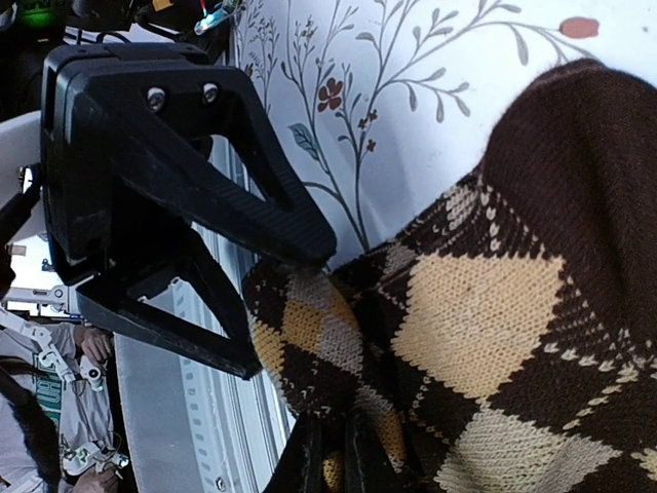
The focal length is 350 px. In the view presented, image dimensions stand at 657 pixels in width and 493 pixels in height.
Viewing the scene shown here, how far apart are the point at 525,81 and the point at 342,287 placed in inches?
3.12

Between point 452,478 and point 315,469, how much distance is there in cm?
3.3

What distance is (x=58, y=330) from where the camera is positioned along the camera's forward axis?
735 mm

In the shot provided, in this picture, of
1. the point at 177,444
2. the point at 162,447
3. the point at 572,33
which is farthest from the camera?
the point at 162,447

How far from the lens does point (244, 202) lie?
8.2 cm

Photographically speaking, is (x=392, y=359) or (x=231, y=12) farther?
(x=231, y=12)

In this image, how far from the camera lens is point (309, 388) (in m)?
0.086

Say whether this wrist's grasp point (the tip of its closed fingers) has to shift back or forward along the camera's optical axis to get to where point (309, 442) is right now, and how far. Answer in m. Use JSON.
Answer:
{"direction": "back", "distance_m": 0.019}

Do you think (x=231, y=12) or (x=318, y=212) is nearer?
(x=318, y=212)

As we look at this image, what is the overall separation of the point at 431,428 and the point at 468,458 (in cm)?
1.3

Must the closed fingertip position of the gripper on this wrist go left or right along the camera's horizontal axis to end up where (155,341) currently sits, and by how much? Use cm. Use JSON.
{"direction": "left", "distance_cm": 6.5}

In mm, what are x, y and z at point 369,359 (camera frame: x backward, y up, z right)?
(-89, -31, 10)

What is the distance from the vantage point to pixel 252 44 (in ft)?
0.651

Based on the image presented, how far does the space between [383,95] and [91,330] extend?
3.148 feet

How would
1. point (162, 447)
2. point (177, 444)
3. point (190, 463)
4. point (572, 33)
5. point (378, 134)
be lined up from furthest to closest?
point (162, 447), point (177, 444), point (190, 463), point (378, 134), point (572, 33)

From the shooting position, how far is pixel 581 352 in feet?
0.160

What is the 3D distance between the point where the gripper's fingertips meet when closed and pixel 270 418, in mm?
67

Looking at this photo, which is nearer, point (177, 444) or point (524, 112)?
point (524, 112)

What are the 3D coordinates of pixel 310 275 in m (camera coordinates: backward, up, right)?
(-0.098, -0.009, -0.006)

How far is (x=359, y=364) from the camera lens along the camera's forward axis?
8.7 centimetres

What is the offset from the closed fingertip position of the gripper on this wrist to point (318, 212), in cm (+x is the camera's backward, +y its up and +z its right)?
(-0.5, 6.1, -0.5)

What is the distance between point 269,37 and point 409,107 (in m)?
0.126

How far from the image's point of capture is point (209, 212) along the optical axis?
80mm

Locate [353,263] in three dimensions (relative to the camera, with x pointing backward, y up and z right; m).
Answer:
(-0.110, -0.006, 0.007)

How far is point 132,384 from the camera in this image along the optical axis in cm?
39.5

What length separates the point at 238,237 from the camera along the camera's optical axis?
0.083 metres
